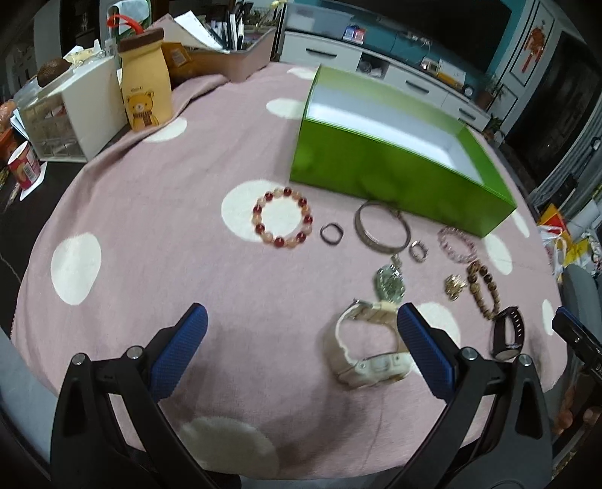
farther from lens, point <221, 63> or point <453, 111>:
point <453, 111>
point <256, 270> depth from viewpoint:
0.172 m
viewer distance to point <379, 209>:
0.232 m
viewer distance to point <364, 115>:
0.338 m
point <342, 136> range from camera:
0.175 m
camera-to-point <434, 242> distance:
0.225 m
